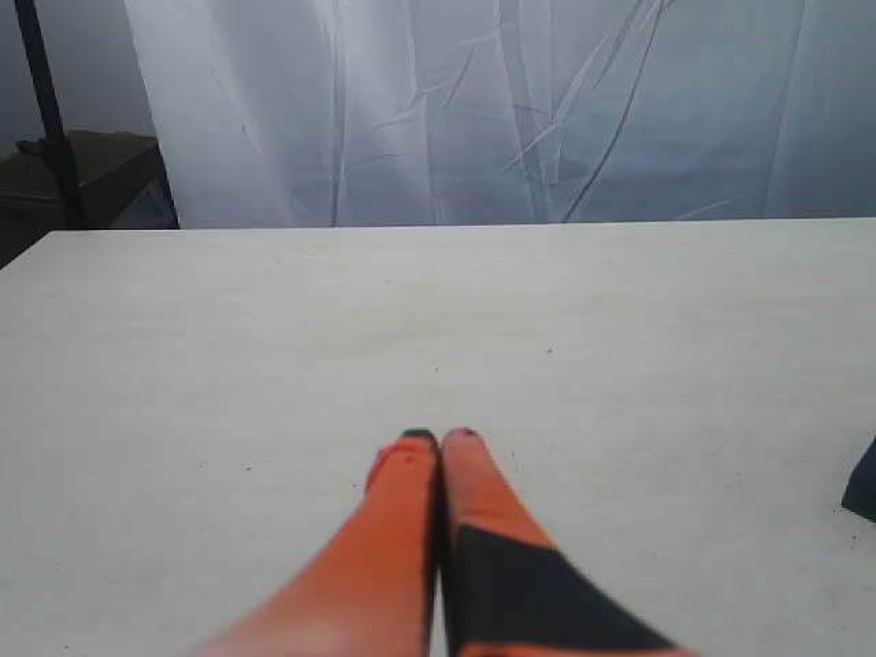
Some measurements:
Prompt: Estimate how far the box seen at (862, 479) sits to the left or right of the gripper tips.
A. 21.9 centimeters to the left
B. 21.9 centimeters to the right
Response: B

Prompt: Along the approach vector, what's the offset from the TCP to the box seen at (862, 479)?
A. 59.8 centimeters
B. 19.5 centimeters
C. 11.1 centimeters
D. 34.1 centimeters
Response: B

